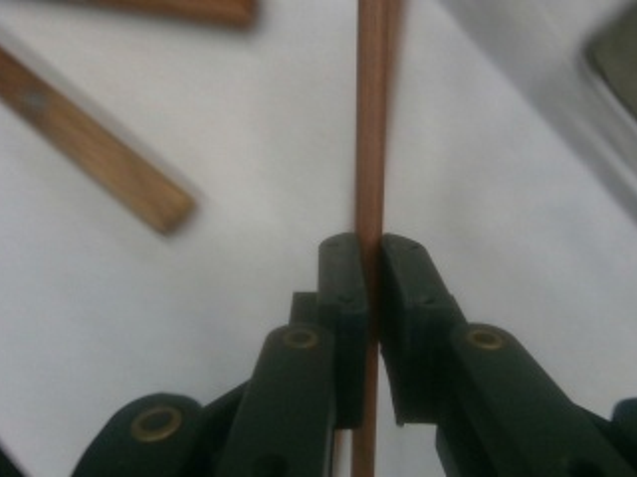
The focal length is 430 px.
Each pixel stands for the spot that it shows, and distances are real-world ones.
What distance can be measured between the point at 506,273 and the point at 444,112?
6.2 cm

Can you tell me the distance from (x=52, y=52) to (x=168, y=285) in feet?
0.304

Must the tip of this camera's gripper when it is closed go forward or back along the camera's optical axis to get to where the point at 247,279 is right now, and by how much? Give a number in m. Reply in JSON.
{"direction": "forward", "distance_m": 0.041}

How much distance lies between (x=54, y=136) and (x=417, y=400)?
139 millimetres

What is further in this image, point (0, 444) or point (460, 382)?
point (0, 444)

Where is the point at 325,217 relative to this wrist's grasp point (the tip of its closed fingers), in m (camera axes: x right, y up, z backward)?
(-0.009, 0.014, -0.041)

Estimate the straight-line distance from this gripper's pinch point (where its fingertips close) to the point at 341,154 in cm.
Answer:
5.6

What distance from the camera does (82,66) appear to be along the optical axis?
15.5cm

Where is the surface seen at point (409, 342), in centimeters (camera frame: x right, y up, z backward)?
(1.5, -1.7, -7.0)

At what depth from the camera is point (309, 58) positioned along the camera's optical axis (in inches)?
6.11

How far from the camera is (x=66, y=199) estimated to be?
0.154m

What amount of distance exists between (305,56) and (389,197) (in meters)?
0.059

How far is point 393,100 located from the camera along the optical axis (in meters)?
0.154

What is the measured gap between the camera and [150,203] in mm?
143

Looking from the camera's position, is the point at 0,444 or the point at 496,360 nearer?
the point at 496,360

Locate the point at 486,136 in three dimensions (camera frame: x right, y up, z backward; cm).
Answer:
(6.0, 3.7, -15.4)

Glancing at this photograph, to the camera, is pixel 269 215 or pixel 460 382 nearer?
pixel 460 382

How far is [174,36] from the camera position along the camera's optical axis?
0.155m

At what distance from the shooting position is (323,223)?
0.153 meters

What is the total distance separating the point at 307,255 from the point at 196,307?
0.043 meters

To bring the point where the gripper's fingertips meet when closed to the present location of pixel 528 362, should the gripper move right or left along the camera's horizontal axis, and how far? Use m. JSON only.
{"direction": "right", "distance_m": 0.018}

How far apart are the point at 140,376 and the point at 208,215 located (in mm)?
61

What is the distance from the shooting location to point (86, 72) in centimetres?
15.5

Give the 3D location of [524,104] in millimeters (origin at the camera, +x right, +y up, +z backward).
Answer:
(75, 49, -154)

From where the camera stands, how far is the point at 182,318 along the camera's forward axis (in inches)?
6.00
